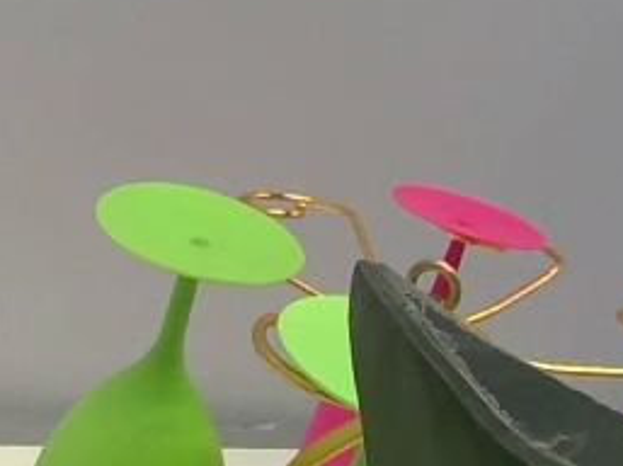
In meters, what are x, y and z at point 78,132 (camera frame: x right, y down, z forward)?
(-0.178, -0.077, 0.708)

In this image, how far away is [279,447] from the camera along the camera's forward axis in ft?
2.99

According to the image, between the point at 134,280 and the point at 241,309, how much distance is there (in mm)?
107

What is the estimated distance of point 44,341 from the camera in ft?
2.56

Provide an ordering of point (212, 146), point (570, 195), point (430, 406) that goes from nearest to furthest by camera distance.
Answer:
point (430, 406), point (212, 146), point (570, 195)

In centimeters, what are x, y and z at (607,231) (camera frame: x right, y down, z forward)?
(29.2, -0.3, 99.2)

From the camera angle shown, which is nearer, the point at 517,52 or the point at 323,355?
the point at 323,355

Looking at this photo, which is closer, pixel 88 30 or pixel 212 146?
pixel 88 30

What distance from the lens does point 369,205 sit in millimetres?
854

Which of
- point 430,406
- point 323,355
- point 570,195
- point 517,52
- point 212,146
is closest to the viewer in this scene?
point 430,406

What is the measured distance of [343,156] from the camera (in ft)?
2.69

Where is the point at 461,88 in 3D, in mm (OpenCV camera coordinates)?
(128, -126, 840)

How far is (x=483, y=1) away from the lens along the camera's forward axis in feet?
2.65

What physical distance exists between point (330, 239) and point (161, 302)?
161mm

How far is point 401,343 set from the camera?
0.366 ft

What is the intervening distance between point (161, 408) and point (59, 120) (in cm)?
39.9

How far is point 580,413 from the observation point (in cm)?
9.0

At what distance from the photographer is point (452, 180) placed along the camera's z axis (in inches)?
34.64

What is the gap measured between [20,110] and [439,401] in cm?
63.8

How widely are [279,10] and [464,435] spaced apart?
0.68m

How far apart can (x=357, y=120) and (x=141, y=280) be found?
22.6 centimetres

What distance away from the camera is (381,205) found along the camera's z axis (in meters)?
0.86

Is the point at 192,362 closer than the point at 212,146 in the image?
No
